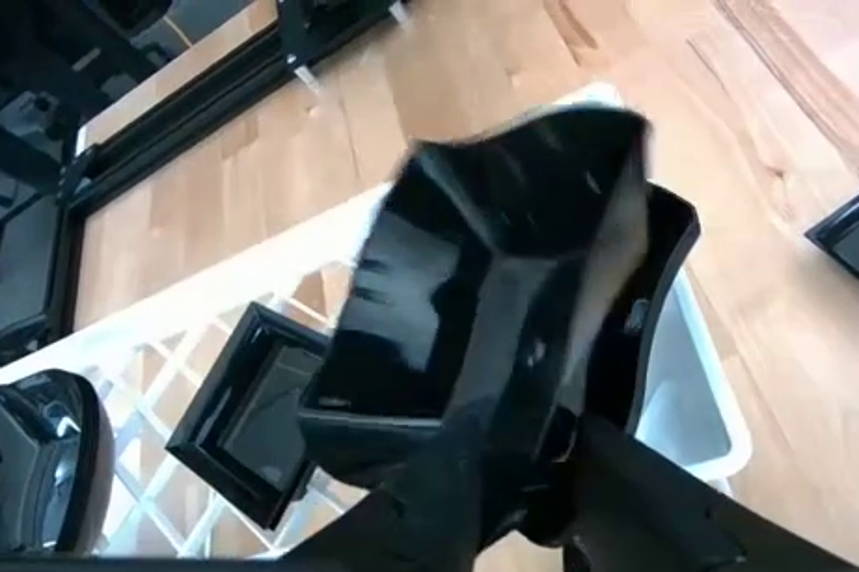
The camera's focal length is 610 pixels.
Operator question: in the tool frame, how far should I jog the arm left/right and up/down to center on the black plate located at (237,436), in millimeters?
left 96 millimeters and down 51 millimeters
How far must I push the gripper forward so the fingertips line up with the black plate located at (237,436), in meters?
0.10 meters
